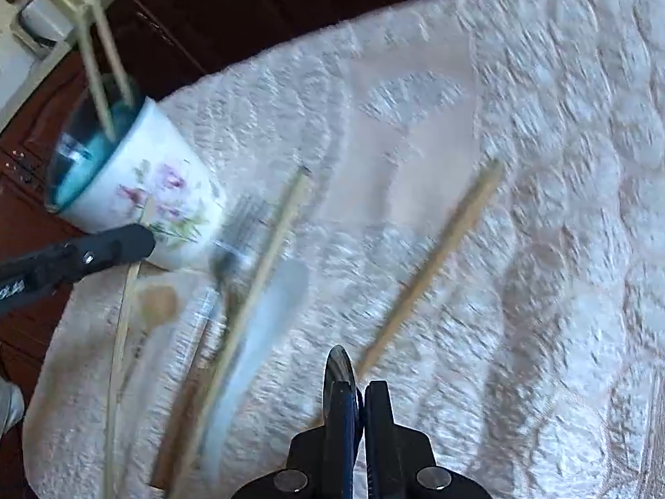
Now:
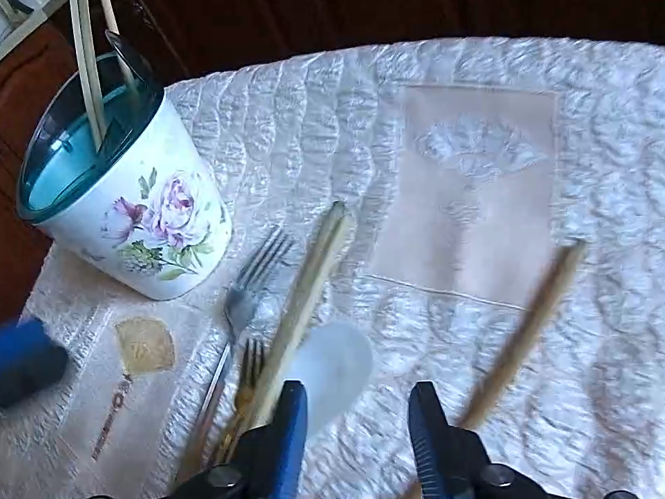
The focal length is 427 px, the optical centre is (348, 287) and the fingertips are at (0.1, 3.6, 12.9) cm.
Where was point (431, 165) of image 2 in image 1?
[373, 121]
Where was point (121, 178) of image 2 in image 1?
[119, 170]
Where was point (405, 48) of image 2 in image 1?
[345, 26]
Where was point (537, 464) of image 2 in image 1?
[448, 362]
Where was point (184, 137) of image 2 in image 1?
[170, 132]
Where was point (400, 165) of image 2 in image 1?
[349, 126]
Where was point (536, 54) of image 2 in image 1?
[452, 7]
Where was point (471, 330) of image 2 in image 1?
[398, 251]
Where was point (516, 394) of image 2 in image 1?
[431, 300]
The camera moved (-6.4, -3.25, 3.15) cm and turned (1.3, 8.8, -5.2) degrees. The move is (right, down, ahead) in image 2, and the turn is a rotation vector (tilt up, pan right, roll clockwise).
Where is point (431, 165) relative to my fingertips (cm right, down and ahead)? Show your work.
Same point in image 1: (373, 121)
Lens distortion: small
With the camera's turn undone = (373, 121) rotated by (-1.3, -8.8, 5.2) degrees = (322, 132)
Disparity in x = 322 - 431 = -109 px
Pixels from centre = 322 - 348 = -26 px
Depth = (focal length * move right - pixels from centre * move ahead) / disparity = (427 * (-6.4) - (-26) * 3.15) / (-109) = (-2732.8 - (-81.9)) / (-109) = -2650.9 / (-109) = 24.3 cm
Right of the camera ~ 5.0 cm
Down from the camera ~ -7.3 cm
From the fingertips = (right, down, depth) - fingertips = (5.0, -7.3, 24.3) - (0.1, 3.6, 12.9) = (4.9, -10.9, 11.4) cm
Between the fingers? no
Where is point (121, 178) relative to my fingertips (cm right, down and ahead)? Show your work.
Same point in image 1: (119, 170)
Lens distortion: too large to triangulate
Depth by eye ~ 19.2 cm
Right of the camera ~ -11.6 cm
Down from the camera ~ -5.6 cm
From the fingertips = (right, down, depth) - fingertips = (-11.6, -5.6, 19.2) - (0.1, 3.6, 12.9) = (-11.7, -9.2, 6.3) cm
Between the fingers? no
